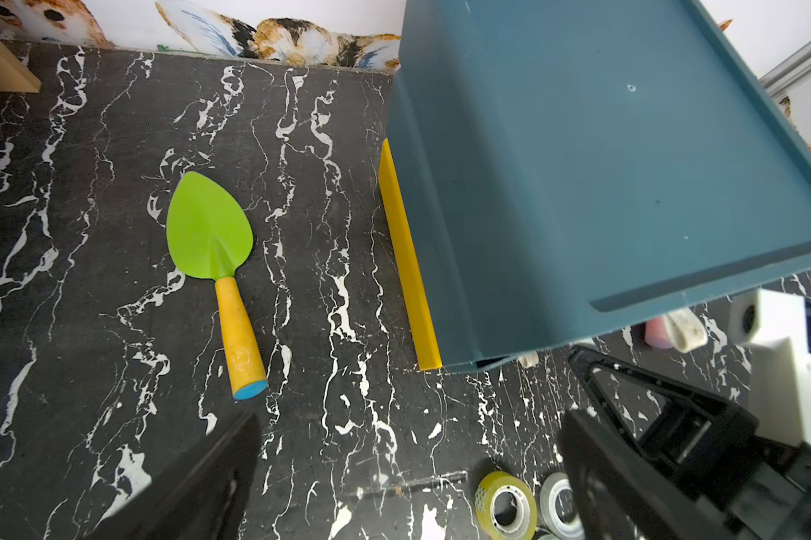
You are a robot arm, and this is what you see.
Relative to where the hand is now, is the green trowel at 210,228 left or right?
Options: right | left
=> left
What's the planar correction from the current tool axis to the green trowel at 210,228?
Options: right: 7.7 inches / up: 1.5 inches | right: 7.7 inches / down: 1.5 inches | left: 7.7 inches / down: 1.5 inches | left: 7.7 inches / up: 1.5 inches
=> left: 7.7 inches / down: 1.5 inches
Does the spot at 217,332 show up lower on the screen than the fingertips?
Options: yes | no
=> no
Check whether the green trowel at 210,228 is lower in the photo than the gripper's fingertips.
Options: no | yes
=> no
